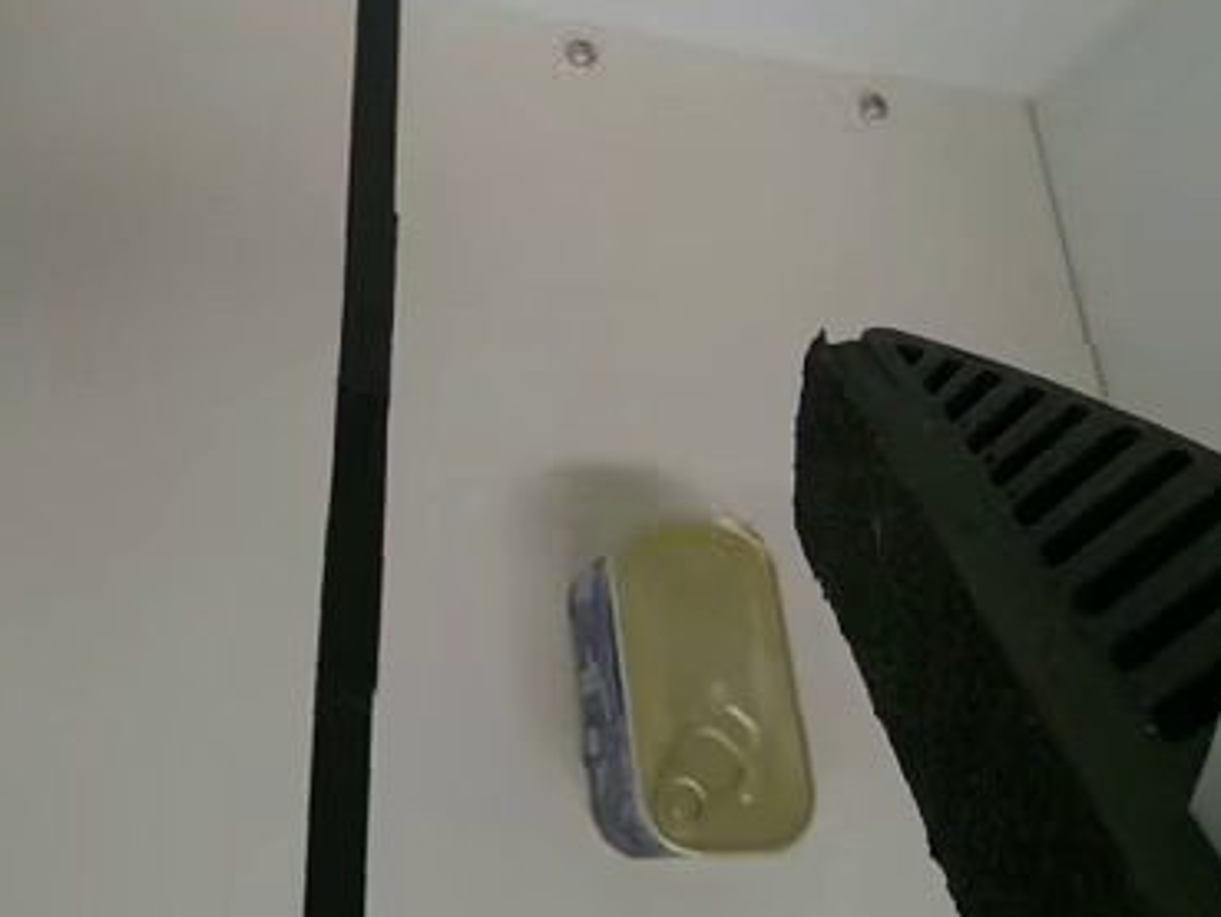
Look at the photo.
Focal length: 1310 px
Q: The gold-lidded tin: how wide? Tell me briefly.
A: Around 6.7 cm, I'd say.
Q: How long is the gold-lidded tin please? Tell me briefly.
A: close to 9.7 cm
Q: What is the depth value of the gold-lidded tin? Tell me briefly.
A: Depth: 38.9 cm.
